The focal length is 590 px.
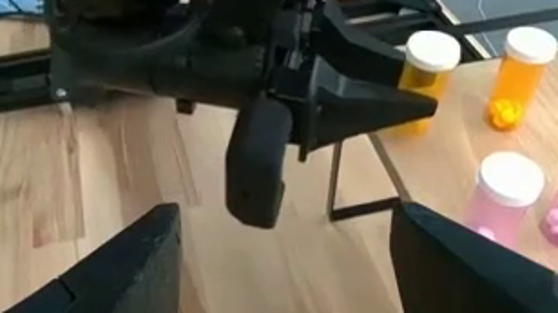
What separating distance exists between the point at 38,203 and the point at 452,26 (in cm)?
47.3

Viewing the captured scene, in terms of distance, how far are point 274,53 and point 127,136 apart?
0.284 metres

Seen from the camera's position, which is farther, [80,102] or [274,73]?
[80,102]

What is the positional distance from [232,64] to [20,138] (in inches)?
13.02

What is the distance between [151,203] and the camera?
0.514m

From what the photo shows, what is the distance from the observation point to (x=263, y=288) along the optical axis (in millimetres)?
462

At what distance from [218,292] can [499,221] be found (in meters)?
0.242

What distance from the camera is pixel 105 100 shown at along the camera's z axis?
0.606 metres

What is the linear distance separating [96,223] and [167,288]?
43.2 cm

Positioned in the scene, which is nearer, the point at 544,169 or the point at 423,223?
the point at 423,223

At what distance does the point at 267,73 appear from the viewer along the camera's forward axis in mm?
327

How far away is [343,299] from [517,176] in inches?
8.72

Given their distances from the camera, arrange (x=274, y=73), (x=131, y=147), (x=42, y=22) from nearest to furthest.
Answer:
(x=274, y=73), (x=131, y=147), (x=42, y=22)

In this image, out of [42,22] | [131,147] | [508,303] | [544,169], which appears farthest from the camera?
[42,22]

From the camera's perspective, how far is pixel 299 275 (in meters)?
0.470

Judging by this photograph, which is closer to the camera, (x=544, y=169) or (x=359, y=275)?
(x=544, y=169)

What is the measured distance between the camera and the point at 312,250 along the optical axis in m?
0.487

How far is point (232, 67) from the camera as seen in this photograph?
1.077ft

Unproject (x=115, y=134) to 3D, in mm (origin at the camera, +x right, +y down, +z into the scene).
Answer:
(-162, -22, 570)

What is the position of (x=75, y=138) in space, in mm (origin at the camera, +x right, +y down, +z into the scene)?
(-201, -18, 565)

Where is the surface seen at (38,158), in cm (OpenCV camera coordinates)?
(-23.0, 0.2, 54.8)

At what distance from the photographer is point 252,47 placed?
0.327 m

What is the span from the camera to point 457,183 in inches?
13.48
